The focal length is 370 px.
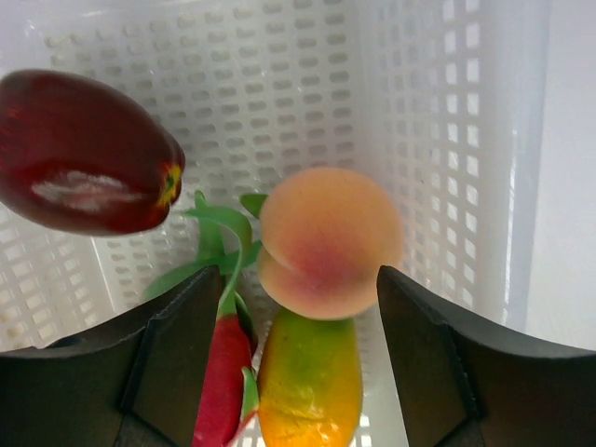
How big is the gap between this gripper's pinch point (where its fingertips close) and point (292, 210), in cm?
2.9

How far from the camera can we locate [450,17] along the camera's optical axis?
0.435 ft

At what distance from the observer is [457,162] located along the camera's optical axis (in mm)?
140

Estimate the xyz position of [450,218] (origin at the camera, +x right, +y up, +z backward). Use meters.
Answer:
(0.061, 0.004, -0.149)

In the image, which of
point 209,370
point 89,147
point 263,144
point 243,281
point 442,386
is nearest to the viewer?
point 442,386

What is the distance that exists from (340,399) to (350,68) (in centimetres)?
17.8

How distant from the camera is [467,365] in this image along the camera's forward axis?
71 mm

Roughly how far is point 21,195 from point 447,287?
18.7cm

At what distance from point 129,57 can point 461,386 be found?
0.735 ft

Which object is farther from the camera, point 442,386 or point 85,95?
point 85,95

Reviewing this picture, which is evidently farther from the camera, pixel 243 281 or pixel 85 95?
pixel 243 281

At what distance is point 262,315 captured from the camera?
24.9 cm

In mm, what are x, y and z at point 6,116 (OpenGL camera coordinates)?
(-121, 45, -148)

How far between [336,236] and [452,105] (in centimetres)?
6.8

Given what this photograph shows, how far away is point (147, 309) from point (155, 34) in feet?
0.550

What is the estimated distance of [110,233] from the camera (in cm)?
17.4

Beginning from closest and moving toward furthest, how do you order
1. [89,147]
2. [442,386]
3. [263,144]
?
[442,386] < [89,147] < [263,144]

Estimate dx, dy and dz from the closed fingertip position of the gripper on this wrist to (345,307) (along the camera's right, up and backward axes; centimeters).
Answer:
(2.2, -1.8, -2.0)

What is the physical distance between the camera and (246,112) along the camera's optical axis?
0.208m

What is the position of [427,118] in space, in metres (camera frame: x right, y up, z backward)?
(0.054, 0.047, -0.156)

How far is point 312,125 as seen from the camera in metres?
0.208

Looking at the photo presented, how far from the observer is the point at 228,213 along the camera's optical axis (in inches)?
6.94

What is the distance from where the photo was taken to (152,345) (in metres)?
0.083

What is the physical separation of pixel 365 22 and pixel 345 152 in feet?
0.221

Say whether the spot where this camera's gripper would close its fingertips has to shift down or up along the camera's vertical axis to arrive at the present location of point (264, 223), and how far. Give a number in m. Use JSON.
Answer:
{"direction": "up", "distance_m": 0.021}

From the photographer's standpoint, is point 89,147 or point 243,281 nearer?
point 89,147

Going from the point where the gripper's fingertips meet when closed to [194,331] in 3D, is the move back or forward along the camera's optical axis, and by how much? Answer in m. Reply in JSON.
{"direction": "back", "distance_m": 0.034}
